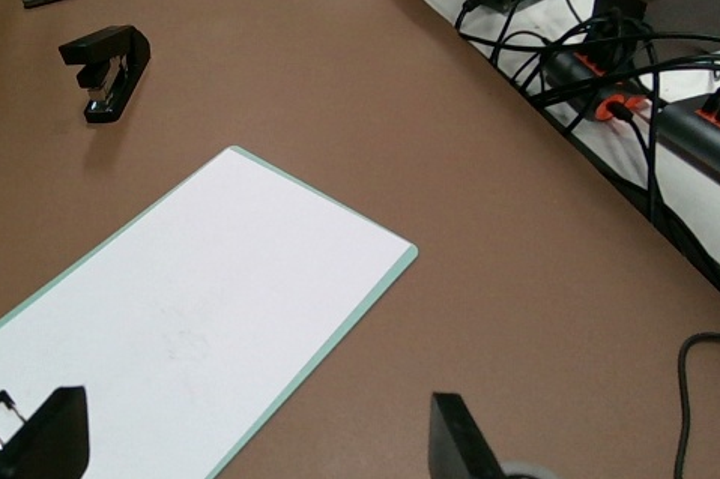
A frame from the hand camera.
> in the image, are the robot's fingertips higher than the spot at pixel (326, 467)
yes
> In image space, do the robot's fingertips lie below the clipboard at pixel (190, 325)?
yes
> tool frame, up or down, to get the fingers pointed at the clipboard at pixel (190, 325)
down
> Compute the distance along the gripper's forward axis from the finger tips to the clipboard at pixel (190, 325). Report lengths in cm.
about 26.3 cm
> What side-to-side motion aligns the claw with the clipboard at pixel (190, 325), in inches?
2.8 in to the left
